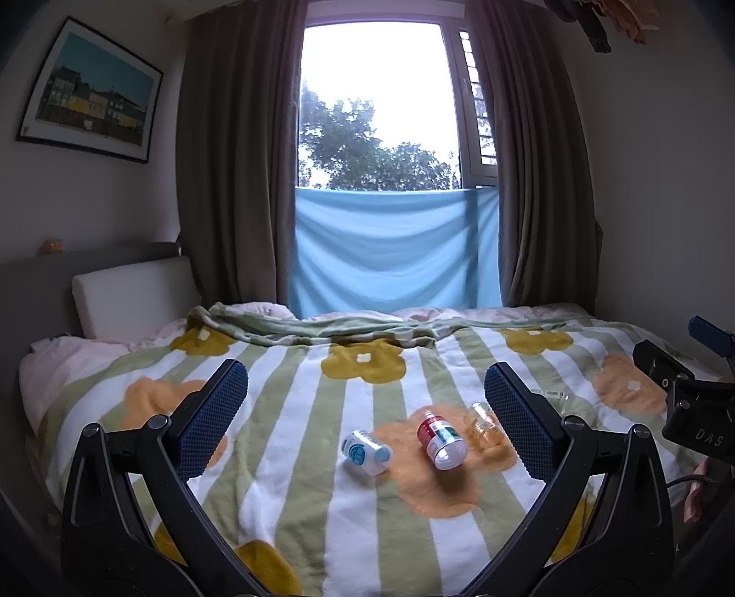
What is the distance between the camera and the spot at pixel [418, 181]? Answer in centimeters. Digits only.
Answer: 136.6
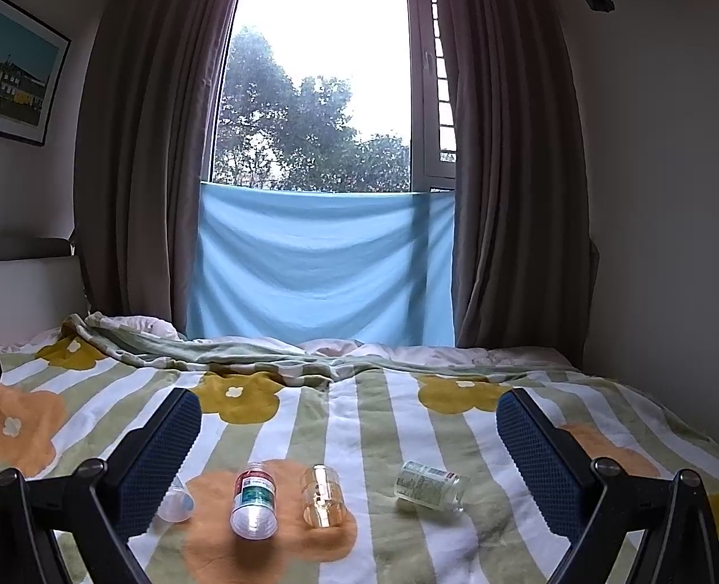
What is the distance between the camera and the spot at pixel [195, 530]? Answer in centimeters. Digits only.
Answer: 36.3
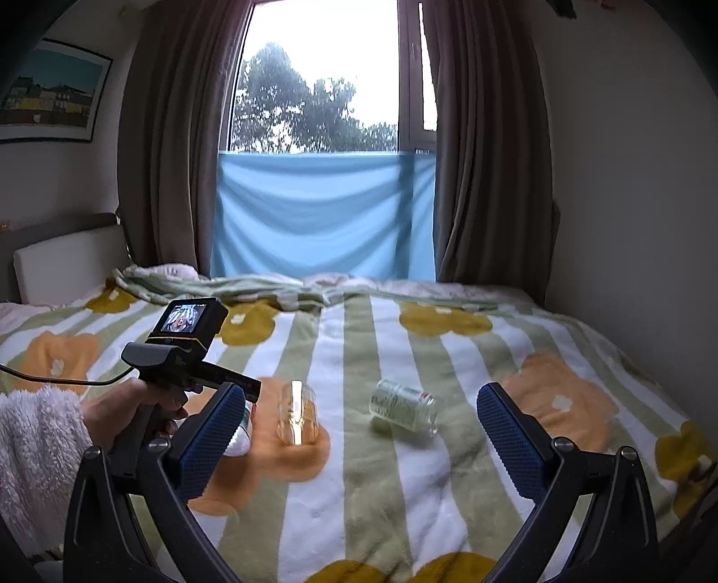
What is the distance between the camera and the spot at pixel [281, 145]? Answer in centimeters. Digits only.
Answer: 112.0
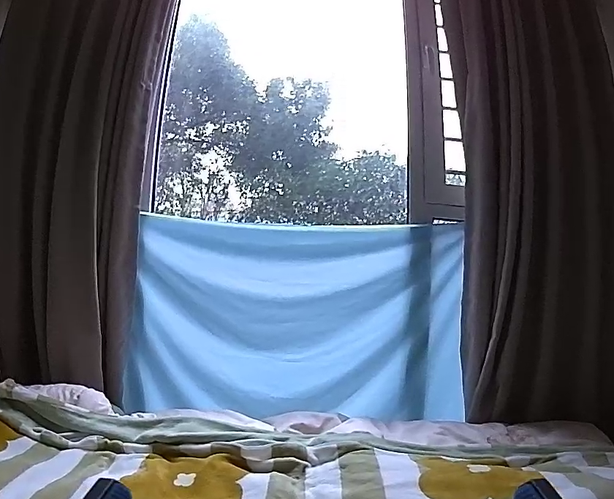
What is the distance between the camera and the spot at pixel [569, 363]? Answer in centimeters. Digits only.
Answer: 116.2
